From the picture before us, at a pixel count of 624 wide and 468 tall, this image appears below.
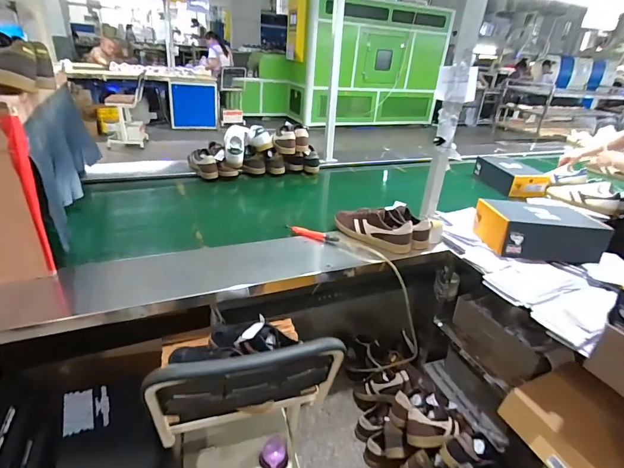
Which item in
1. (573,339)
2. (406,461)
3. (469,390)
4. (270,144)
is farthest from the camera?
(270,144)

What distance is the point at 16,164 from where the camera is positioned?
83.8 cm

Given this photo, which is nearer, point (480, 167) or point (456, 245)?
point (456, 245)

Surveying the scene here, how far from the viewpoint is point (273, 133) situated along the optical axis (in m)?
1.812

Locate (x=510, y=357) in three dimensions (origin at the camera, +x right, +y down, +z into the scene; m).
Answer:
(0.656, 0.407, 1.223)

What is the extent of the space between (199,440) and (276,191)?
46.81 inches

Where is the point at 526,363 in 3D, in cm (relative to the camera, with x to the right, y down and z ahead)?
(68.0, 41.1, 117.6)

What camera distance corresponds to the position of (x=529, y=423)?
1.008 meters

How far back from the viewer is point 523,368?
1.185m

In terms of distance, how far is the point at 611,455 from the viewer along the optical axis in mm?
975

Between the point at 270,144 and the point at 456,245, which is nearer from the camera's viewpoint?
the point at 456,245

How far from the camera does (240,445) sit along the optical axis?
1.107 meters

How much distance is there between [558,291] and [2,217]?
1.480 m

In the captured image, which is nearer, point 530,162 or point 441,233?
point 441,233

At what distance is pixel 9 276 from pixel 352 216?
39.06 inches

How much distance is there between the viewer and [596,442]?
39.57 inches

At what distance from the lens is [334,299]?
6.676 ft

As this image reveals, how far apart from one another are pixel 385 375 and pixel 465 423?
1.036ft

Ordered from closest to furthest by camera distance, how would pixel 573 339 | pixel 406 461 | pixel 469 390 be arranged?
pixel 573 339
pixel 406 461
pixel 469 390

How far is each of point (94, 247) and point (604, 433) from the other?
1.645 metres

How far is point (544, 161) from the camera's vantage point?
92.23 inches

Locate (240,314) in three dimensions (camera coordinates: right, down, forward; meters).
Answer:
(-0.324, 0.365, 1.677)

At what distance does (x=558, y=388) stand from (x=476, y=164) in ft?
4.393
